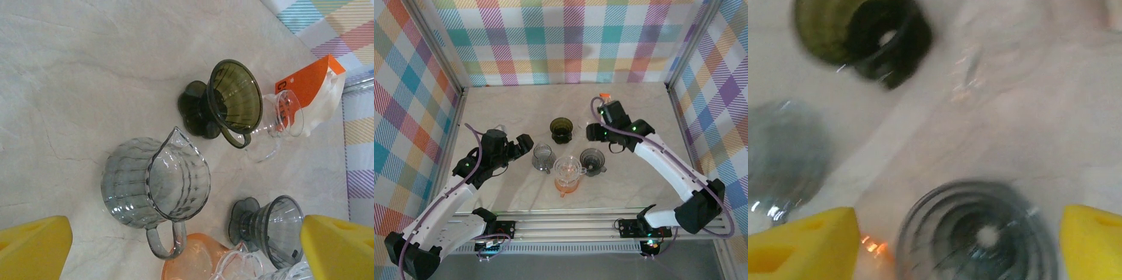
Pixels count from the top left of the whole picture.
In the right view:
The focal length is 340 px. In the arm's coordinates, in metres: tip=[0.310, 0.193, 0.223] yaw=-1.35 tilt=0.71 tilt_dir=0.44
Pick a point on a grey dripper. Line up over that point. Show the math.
Grey dripper: pixel (977, 242)
Where the gripper would land: (995, 196)
Offset right in the image ≈ -0.022 m
Offset up in the image ≈ -0.042 m
Image right, in the arm's axes = (cos(yaw), sin(yaw)) = (cos(-1.35), sin(-1.35)) = (0.219, -0.976)
Image up, in the arm's axes = (-sin(yaw), cos(yaw)) = (0.976, 0.219)
Move = offset right * image right + offset up * image up = -0.022 * (0.219, -0.976) + (-0.042) * (0.976, 0.219) = (-0.046, 0.012) m
Target = tip + move = (0.310, 0.193) + (-0.046, 0.012) = (0.264, 0.205) m
Distance to move = sqrt((-0.046)^2 + 0.012^2) = 0.048 m
Lined up already (within 0.02 m)? 0.048 >= 0.02, so no
